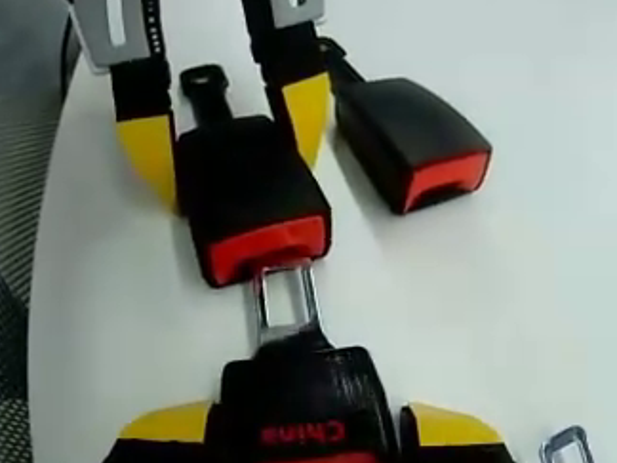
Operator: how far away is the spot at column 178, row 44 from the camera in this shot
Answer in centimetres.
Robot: That's 26.6 cm.
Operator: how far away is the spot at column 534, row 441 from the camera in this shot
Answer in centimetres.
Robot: That's 12.4 cm.
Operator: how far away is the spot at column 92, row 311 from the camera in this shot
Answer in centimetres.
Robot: That's 14.9 cm.
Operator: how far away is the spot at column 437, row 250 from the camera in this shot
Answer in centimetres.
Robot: That's 17.7 cm.
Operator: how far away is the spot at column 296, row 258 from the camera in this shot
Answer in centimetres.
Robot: That's 15.2 cm.
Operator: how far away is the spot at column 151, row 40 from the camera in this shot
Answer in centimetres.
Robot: That's 12.8 cm.
